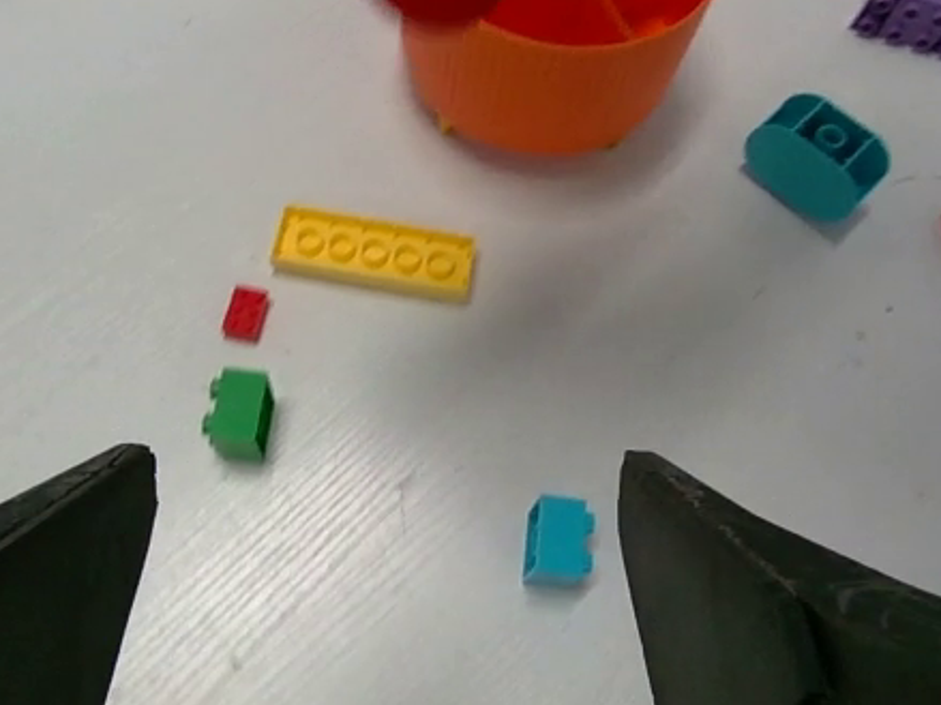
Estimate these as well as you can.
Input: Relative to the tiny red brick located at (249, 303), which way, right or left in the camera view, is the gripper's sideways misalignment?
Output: Right
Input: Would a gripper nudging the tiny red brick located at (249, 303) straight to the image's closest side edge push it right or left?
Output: Left
